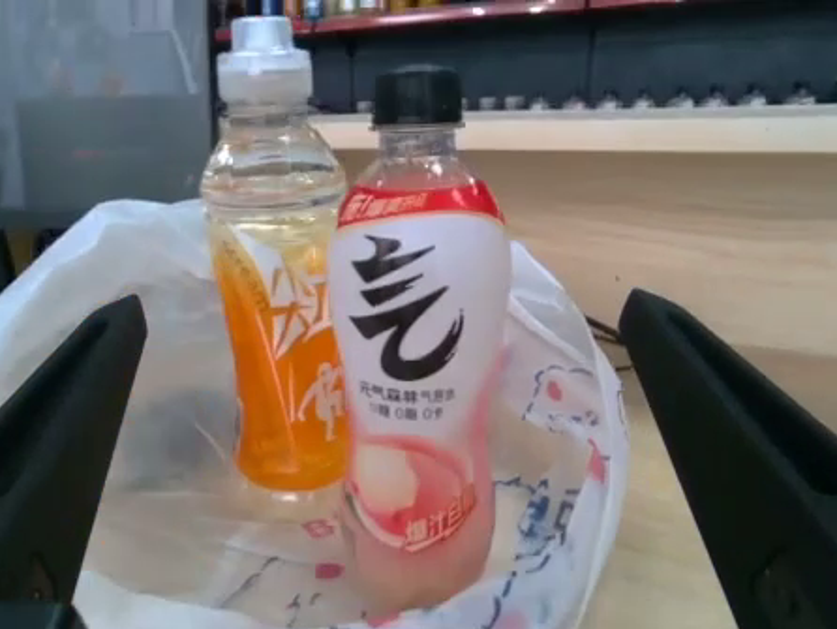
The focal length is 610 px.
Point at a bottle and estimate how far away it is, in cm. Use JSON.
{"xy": [417, 250], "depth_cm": 19.0}
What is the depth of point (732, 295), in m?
0.465
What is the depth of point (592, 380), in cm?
29.3
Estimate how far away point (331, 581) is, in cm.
27.3
